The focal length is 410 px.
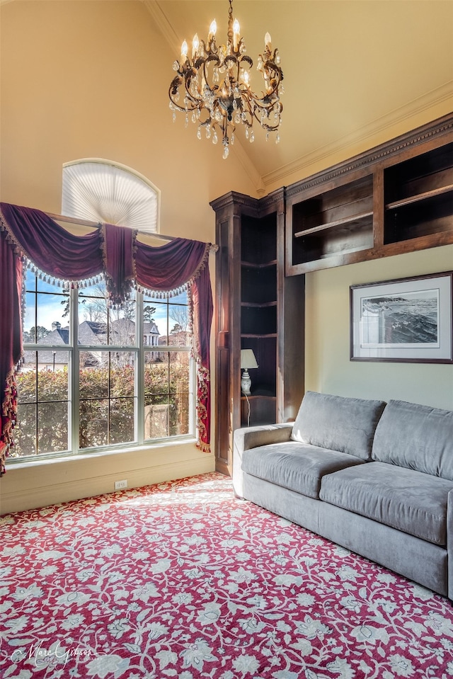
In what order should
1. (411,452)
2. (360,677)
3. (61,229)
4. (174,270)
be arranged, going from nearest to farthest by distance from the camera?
1. (360,677)
2. (411,452)
3. (61,229)
4. (174,270)

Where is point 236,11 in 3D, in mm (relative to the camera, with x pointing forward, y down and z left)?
(3779, -2991, -87)

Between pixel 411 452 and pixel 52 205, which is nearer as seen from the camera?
pixel 411 452

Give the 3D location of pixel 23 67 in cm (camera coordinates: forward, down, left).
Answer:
(351, -231, 173)

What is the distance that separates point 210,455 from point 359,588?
2.48 m

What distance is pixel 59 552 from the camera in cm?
284

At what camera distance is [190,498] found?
12.6ft

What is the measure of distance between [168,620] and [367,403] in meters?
2.28

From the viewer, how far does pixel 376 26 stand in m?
3.25

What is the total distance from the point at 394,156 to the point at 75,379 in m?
3.36

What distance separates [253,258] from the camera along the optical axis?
497cm

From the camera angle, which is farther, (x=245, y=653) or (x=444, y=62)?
(x=444, y=62)

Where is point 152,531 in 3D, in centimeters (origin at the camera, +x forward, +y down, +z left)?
(315, 146, 56)

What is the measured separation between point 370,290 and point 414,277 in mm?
432

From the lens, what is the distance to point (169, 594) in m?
2.35

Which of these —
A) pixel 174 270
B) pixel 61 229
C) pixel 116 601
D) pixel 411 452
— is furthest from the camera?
pixel 174 270

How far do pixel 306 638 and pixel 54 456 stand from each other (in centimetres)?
268

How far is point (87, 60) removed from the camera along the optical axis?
12.6 feet

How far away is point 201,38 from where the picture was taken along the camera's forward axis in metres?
4.21

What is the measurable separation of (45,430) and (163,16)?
4.22m

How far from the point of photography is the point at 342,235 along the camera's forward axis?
13.5 ft

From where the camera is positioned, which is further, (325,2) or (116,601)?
(325,2)

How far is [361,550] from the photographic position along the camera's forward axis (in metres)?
2.73
